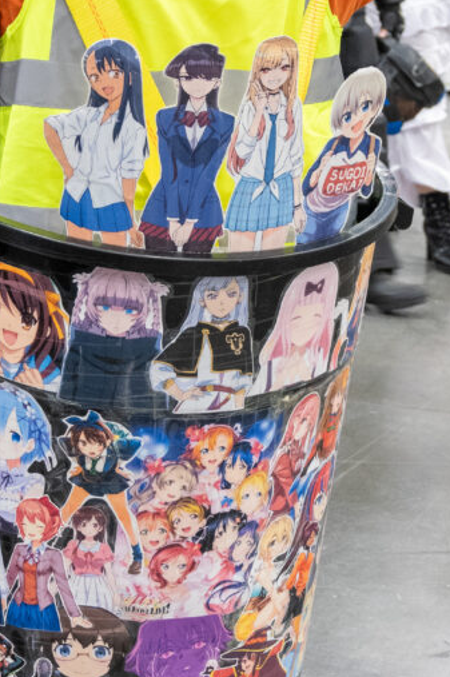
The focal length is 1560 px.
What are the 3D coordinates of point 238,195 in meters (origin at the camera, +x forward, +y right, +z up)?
(1.40, 0.01, 0.13)

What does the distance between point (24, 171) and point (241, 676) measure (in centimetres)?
56

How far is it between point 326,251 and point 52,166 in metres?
0.27

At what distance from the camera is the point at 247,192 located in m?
1.40

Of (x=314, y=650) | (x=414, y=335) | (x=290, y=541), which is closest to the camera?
(x=290, y=541)

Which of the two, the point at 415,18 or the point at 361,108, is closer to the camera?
the point at 361,108

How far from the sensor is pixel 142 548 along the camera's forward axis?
4.88 ft

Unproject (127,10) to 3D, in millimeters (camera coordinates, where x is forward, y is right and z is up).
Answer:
(1323, -84, 282)

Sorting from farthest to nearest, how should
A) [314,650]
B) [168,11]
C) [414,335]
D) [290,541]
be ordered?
[414,335] > [314,650] > [290,541] > [168,11]

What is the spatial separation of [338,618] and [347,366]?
97cm

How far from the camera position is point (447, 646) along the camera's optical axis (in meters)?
2.43

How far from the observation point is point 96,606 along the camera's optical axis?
1.52 m

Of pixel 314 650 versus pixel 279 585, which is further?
pixel 314 650

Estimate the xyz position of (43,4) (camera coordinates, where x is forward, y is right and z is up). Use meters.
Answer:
(1.33, -0.16, 0.29)

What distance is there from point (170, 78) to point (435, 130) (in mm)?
2985

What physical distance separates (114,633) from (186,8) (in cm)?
60

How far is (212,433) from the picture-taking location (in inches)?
57.4

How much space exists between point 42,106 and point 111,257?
0.48ft

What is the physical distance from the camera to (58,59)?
53.0 inches

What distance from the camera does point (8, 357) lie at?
1466mm

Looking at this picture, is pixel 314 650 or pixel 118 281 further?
pixel 314 650

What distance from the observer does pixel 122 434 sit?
4.74 ft

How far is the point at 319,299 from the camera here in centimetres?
150
